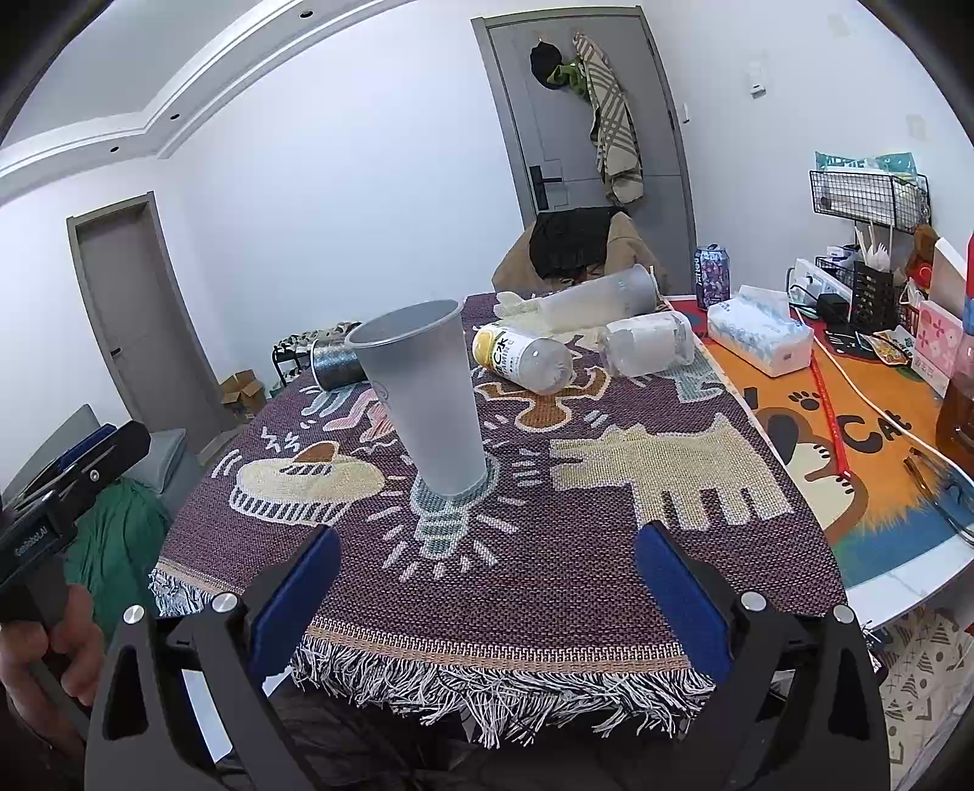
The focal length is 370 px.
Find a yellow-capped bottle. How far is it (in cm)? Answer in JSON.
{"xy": [524, 359], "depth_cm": 39.8}
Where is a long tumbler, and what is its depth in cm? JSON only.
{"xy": [603, 299], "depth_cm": 55.2}
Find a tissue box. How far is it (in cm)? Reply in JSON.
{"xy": [761, 335], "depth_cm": 34.5}
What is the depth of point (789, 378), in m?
0.34
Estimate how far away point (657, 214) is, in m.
1.55
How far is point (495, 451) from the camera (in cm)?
34.9
